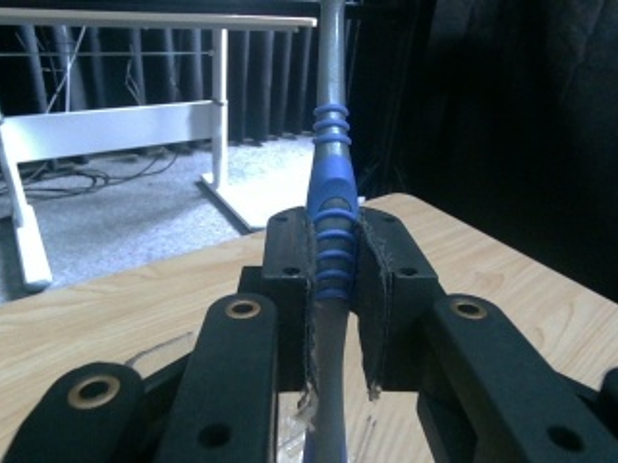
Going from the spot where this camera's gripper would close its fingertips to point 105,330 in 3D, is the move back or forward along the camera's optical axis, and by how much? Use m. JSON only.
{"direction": "forward", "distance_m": 0.201}

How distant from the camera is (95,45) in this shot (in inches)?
65.02

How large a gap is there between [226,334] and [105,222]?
1621mm

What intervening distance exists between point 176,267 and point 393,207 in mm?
290

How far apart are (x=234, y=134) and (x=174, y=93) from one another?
1.415 feet

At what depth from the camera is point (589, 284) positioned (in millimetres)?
1137

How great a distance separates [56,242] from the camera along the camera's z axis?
4.508 feet

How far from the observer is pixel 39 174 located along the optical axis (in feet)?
5.80

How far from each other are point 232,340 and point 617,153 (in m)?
1.23

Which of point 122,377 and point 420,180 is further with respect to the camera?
point 420,180

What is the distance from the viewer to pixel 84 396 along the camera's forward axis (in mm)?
57

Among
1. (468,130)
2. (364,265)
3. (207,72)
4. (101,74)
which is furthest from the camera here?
(207,72)

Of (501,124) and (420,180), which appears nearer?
(501,124)

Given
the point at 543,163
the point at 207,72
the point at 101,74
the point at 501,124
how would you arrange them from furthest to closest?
the point at 207,72, the point at 101,74, the point at 501,124, the point at 543,163

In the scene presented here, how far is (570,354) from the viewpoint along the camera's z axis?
13.97 inches

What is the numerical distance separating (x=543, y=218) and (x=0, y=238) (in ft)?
5.61

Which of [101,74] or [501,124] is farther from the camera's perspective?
[101,74]

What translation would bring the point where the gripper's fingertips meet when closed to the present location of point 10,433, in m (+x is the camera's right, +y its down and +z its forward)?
(-0.181, 0.117, 0.125)

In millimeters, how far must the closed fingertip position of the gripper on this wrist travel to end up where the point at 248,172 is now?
1944

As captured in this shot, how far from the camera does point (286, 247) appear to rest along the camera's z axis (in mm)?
88

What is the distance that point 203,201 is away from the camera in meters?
1.73

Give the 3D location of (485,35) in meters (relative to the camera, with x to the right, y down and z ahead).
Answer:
(0.514, -0.572, 1.238)

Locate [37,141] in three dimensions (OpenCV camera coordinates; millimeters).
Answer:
(-867, -287, 1296)

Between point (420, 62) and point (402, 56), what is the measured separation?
3.26 inches

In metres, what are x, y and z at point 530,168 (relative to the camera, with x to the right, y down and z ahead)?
(0.623, -0.177, 1.205)

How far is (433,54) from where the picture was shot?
135.0 centimetres

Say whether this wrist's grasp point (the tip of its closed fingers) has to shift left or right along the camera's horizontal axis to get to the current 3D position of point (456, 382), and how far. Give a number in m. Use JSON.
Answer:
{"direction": "right", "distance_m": 0.017}
